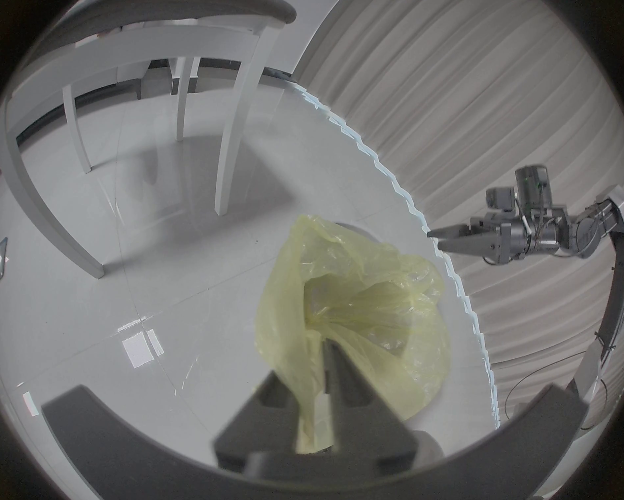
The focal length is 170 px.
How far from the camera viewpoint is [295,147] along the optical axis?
2.441ft

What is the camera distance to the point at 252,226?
1.476ft

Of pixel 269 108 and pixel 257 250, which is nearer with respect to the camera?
pixel 257 250

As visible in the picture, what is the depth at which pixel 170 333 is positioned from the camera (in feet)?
0.823

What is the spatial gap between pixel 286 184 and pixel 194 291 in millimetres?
458

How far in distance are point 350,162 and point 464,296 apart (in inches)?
50.83

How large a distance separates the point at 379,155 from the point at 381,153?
0.017 m

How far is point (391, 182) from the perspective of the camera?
1182 mm

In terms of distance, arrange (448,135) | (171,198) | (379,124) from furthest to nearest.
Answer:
(379,124) > (448,135) > (171,198)

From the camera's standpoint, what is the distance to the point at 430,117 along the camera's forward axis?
0.808m

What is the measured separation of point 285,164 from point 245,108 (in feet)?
1.475

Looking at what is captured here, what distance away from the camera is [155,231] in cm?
31.1

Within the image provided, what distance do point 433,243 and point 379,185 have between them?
0.589m

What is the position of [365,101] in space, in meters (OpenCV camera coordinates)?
(0.419, -1.155, 1.043)

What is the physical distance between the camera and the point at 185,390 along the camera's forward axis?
0.215 m

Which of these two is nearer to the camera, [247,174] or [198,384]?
[198,384]

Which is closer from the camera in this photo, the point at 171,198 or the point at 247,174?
the point at 171,198

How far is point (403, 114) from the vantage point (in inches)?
36.95

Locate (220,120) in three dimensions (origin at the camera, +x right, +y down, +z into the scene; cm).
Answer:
(-40.3, -57.7, 58.9)

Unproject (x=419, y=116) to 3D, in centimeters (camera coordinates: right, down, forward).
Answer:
(73.4, -91.3, 86.8)

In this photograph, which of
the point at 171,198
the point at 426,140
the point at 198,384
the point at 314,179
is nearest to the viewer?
the point at 198,384

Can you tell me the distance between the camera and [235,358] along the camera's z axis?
0.292 m

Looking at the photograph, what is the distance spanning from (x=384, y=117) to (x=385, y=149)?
0.244m
